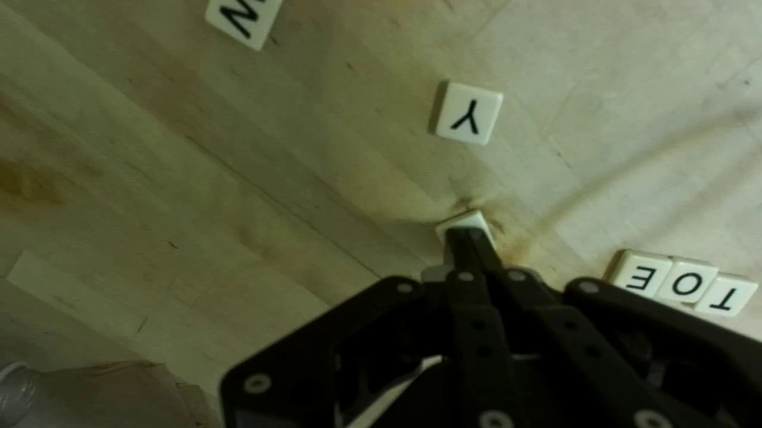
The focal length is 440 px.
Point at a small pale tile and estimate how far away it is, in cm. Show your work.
Position in the image: (472, 103)
Edge pixels: (441, 107), (495, 120)
Apparent span = √((495 - 441)² + (120 - 107)²) = 56 px
Real span ≈ 1.9 cm
Depth = focal length · real span / apparent span = 440 · 1.9 / 56 = 14.9 cm
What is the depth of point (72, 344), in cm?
22.0
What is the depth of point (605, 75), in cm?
14.2
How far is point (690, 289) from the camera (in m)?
0.18
